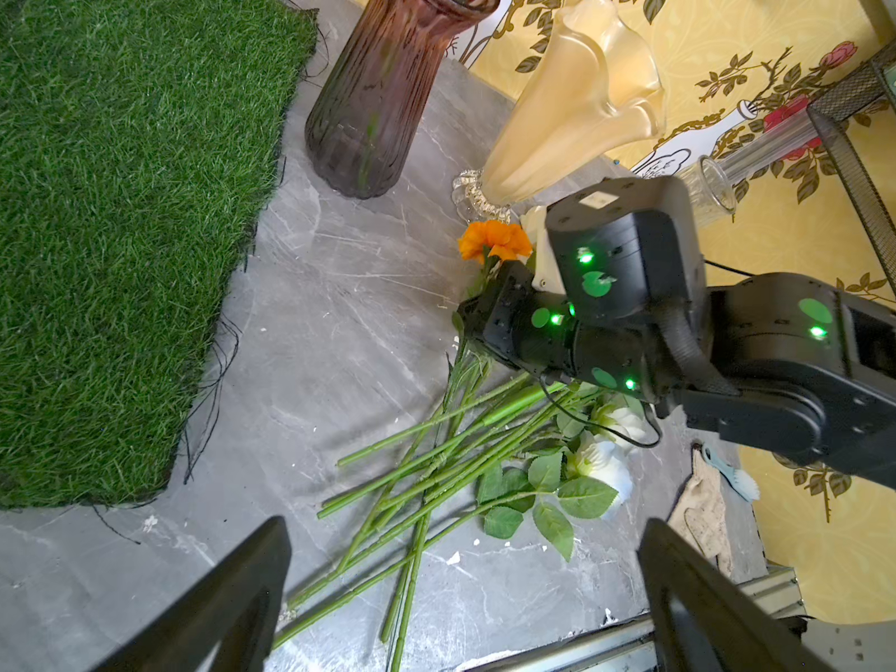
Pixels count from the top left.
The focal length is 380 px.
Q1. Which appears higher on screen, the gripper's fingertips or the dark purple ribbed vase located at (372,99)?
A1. The dark purple ribbed vase located at (372,99).

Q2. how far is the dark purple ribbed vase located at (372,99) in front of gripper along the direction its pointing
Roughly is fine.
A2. 30 centimetres.

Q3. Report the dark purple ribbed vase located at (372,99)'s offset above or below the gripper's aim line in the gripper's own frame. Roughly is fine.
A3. Up: 11 centimetres.

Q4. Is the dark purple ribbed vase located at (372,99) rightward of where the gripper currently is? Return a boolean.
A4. False

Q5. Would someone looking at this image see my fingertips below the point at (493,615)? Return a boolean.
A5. False.

